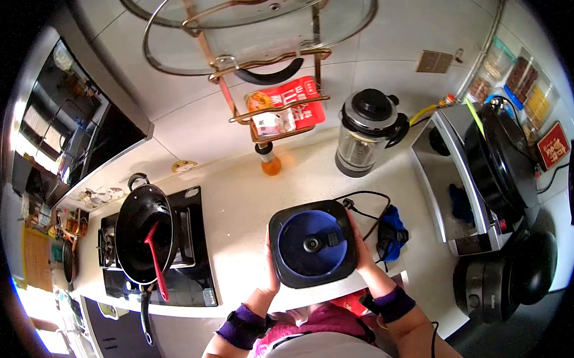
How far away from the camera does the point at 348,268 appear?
339mm

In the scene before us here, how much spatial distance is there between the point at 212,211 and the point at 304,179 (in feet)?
1.125

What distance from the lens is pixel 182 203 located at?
69.4 centimetres

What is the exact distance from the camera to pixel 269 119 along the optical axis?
1.392 ft

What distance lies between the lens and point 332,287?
507mm

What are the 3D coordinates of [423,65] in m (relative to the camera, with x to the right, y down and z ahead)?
(0.425, -0.361, 0.407)

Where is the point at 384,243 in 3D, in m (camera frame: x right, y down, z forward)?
(0.300, 0.198, 0.511)

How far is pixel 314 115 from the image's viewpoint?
0.447 m

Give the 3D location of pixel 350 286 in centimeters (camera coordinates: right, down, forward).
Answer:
(19.5, 33.2, 50.0)

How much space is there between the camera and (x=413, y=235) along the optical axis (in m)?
0.528

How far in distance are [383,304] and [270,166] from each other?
0.512 metres

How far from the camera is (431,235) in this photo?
19.54 inches

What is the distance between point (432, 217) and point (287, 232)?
0.525 meters

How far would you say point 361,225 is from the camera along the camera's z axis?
56.6 centimetres

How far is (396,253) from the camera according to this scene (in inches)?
19.31

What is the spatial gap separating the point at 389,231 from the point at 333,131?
40.2 centimetres

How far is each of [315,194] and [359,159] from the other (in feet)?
0.620
